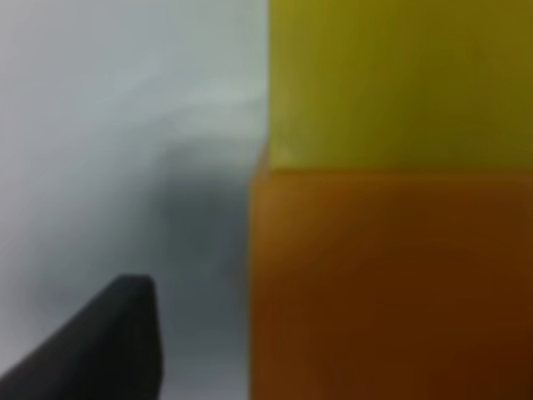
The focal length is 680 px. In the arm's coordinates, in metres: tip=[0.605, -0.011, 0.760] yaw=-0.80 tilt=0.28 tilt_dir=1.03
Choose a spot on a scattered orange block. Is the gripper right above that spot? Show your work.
Scattered orange block: pixel (398, 281)
Spot straight below the gripper: (334, 307)
Error right in the picture ≈ 0.010 m
Error up in the picture ≈ 0.009 m
Picture right, in the arm's axes = (cos(yaw), sin(yaw)) = (cos(-0.80), sin(-0.80)) = (0.697, -0.717)
Picture up, in the arm's axes = (-sin(yaw), cos(yaw)) = (0.717, 0.697)
Move = error right × picture right + error up × picture up = 0.010 × (0.697, -0.717) + 0.009 × (0.717, 0.697) = (0.013, -0.001) m
New position = tip + move = (0.605, -0.011) + (0.013, -0.001) = (0.618, -0.012) m
Length of the move = √(0.013² + (-0.001)²) = 0.013 m
Lined up (within 0.02 m)? 0.013 < 0.02, so yes
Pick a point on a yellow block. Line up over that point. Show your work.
Yellow block: pixel (421, 16)
Spot straight below the gripper: (334, 307)
Error right in the picture ≈ 0.013 m
Error up in the picture ≈ 0.049 m
Picture right, in the arm's axes = (cos(yaw), sin(yaw)) = (cos(-0.80), sin(-0.80)) = (0.697, -0.717)
Picture up, in the arm's axes = (-sin(yaw), cos(yaw)) = (0.717, 0.697)
Move = error right × picture right + error up × picture up = 0.013 × (0.697, -0.717) + 0.049 × (0.717, 0.697) = (0.044, 0.025) m
New position = tip + move = (0.605, -0.011) + (0.044, 0.025) = (0.649, 0.014) m
Length of the move = √(0.044² + 0.025²) = 0.051 m
Lined up before moving (within 0.02 m)? 0.051 ≥ 0.02, so no
